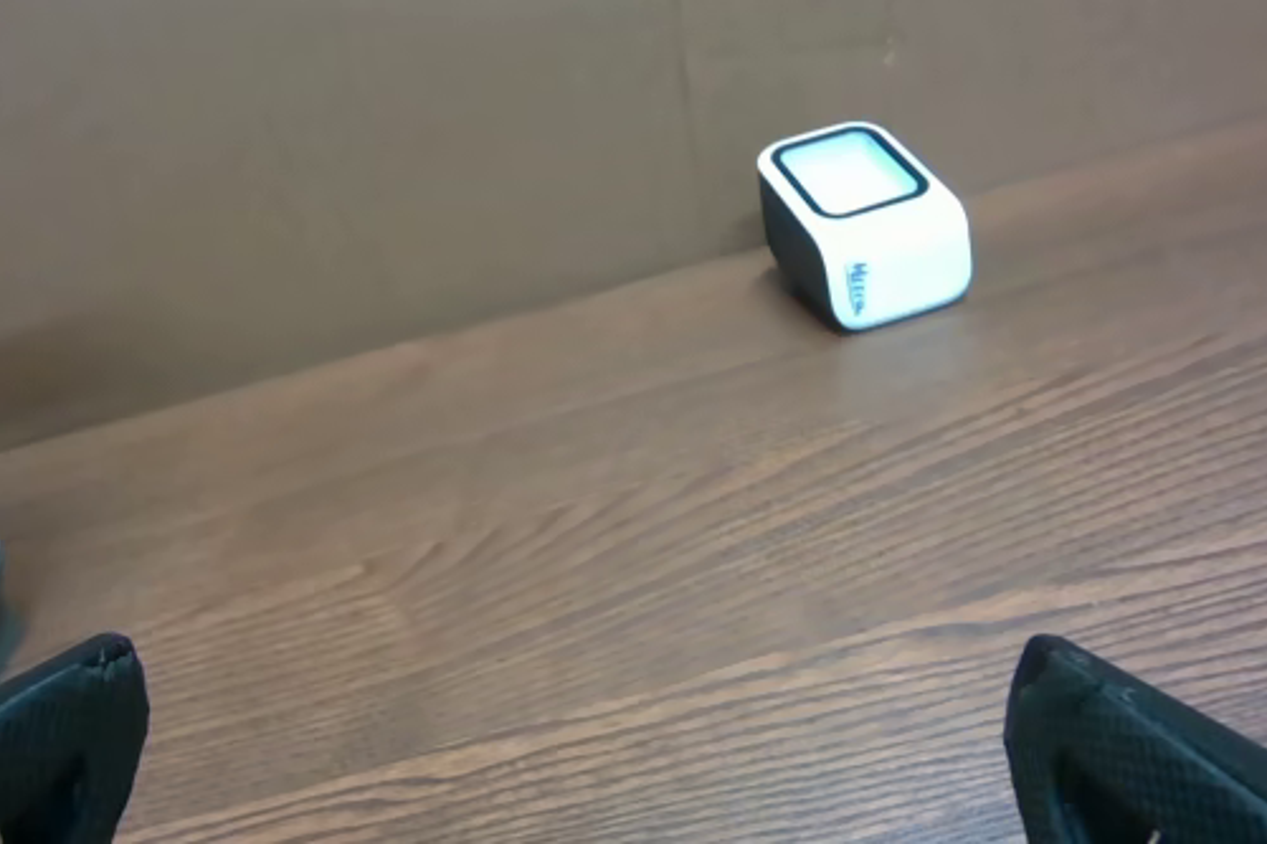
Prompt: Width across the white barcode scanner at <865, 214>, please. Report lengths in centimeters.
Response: Roughly 11.1 centimeters.

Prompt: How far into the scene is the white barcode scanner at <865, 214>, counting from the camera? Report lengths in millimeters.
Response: Roughly 477 millimeters from the viewpoint.

